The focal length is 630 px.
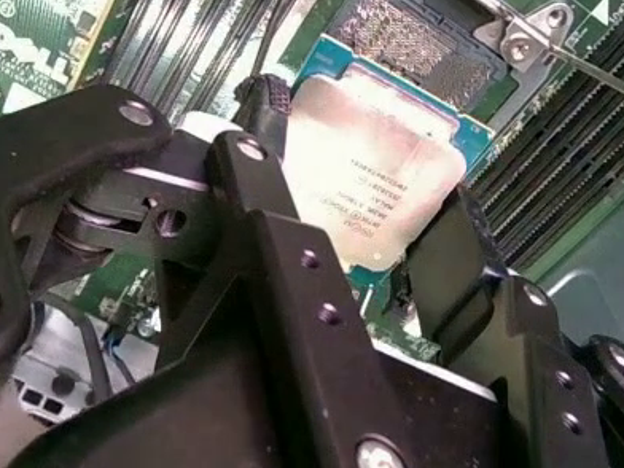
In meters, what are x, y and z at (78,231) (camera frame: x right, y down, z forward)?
(-0.038, 0.000, 0.103)

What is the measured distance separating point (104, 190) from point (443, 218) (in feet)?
0.278

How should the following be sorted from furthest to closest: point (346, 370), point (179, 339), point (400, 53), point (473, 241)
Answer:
point (400, 53) → point (473, 241) → point (179, 339) → point (346, 370)

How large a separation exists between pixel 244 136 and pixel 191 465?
0.069 metres

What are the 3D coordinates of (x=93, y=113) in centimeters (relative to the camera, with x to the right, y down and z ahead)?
(-3.6, -2.0, 10.2)

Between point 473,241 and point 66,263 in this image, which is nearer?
point 66,263

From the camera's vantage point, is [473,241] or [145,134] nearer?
[145,134]

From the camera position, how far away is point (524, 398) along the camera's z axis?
9.2 centimetres

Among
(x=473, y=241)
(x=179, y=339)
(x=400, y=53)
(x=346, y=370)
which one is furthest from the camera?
(x=400, y=53)

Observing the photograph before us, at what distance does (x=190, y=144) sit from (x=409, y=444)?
7.1 cm

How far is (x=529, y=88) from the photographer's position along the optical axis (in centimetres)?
19.2

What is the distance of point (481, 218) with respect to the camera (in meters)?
0.148

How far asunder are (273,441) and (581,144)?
0.555ft

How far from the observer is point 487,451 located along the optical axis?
86 mm

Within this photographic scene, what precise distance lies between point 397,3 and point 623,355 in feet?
0.369

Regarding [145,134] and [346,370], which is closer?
[346,370]

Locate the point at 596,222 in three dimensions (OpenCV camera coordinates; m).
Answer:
(0.098, -0.004, 0.217)

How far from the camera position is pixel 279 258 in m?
0.085

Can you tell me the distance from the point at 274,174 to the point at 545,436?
60mm

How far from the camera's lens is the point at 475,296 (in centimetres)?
13.0

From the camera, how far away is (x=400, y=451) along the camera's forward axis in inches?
2.66

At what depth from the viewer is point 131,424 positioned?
63 mm

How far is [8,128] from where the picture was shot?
88 mm
